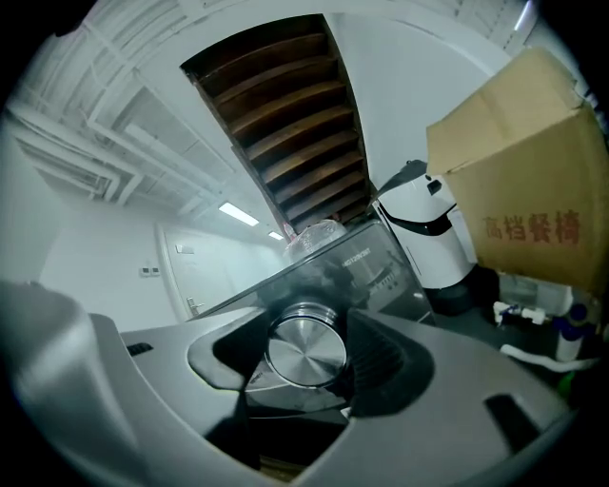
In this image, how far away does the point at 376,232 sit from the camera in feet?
0.37

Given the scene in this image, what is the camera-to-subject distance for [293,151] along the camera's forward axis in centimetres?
135.0

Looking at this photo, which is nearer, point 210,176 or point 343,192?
point 210,176

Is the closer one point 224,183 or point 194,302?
point 194,302

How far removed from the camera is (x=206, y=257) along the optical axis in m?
1.88

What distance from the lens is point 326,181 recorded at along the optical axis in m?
1.67

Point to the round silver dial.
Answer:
[307,354]

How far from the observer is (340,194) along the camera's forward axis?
1931mm

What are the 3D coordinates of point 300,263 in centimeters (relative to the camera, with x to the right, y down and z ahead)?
(-0.4, 1.9, 11.8)

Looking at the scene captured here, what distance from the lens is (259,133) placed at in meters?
1.11

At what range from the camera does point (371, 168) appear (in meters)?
1.68

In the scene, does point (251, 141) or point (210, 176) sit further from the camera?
point (210, 176)

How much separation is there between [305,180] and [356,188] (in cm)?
81.8

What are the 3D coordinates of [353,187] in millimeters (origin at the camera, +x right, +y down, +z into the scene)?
(675, -744, 1895)

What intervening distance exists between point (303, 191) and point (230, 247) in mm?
1912

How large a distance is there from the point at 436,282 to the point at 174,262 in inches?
97.58

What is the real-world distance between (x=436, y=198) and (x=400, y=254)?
1019 mm

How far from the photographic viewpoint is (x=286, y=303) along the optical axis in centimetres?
12.4
